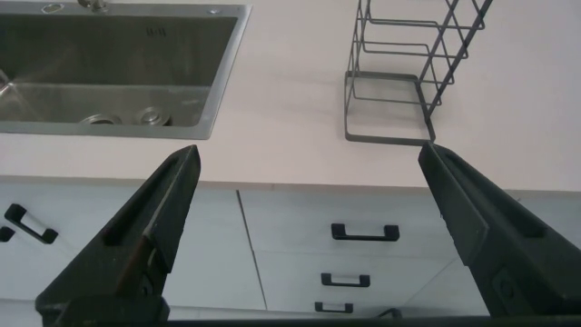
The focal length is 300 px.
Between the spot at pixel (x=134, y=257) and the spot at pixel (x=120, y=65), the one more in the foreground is the spot at pixel (x=134, y=257).
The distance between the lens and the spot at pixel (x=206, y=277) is 25.3 inches.
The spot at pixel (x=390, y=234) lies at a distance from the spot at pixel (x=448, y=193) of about 14.3 inches.
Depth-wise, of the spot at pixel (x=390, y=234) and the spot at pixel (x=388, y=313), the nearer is the spot at pixel (x=390, y=234).
